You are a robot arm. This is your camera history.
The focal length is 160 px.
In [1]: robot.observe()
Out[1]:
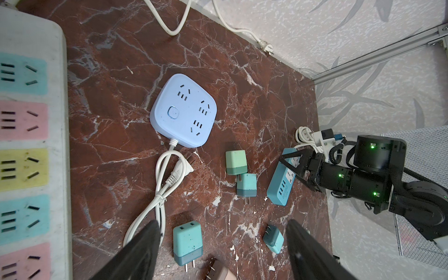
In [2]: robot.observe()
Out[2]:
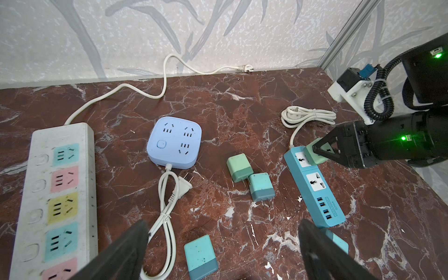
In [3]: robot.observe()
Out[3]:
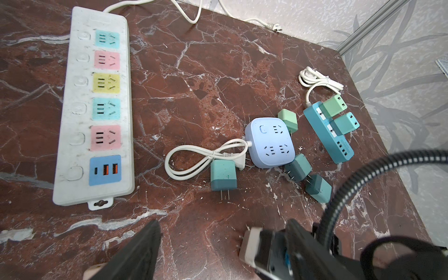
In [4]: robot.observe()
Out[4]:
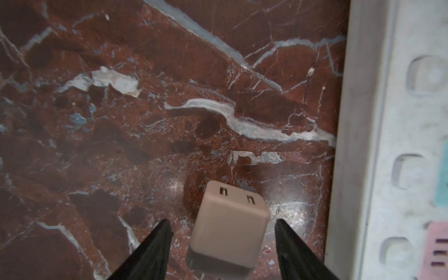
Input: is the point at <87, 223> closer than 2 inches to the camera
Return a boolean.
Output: False
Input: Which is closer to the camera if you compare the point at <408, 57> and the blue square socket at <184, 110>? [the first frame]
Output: It's the blue square socket at <184, 110>.
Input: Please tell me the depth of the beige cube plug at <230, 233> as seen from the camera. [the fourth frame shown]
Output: Roughly 3.7 inches.
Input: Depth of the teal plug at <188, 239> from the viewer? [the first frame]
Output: It's roughly 9.4 inches from the lens.
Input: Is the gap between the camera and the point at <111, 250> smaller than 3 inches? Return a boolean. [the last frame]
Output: False
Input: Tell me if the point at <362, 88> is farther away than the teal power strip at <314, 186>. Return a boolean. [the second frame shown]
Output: False
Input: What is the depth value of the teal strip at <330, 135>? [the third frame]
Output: Its depth is about 16.0 inches.
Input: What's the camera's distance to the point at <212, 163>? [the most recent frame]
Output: I'd say 4.3 inches.
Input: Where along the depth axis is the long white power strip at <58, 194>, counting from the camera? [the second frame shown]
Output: Close to 9.2 inches.
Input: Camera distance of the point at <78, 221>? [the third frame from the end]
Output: Estimated at 8.7 inches.
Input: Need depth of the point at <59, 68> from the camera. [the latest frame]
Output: Roughly 4.1 inches from the viewpoint.
